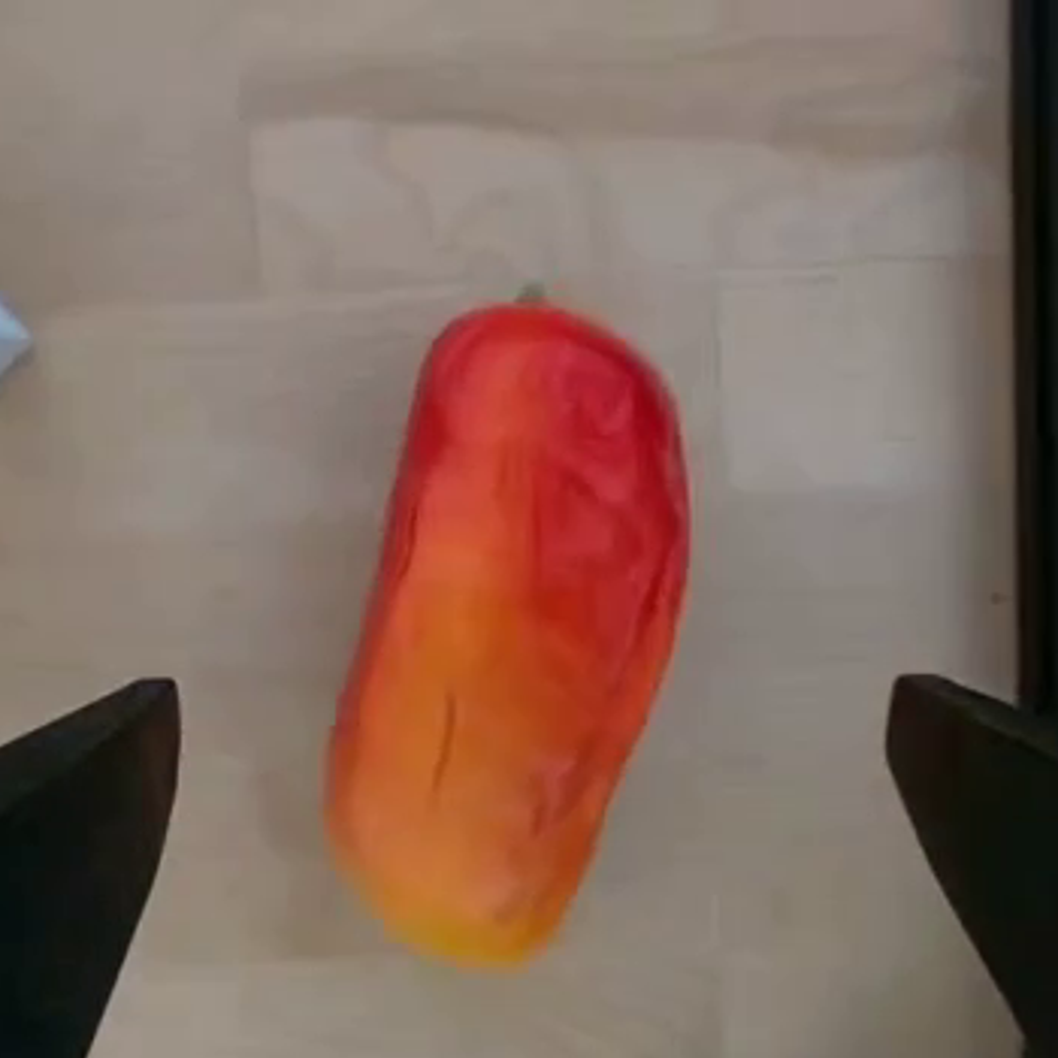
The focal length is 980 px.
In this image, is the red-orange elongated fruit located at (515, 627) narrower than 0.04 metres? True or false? false
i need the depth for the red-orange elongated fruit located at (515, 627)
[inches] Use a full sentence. The distance from the camera to the red-orange elongated fruit located at (515, 627) is 6 inches.
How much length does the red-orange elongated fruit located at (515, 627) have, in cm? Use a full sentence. At its longest, the red-orange elongated fruit located at (515, 627) measures roughly 11 centimetres.
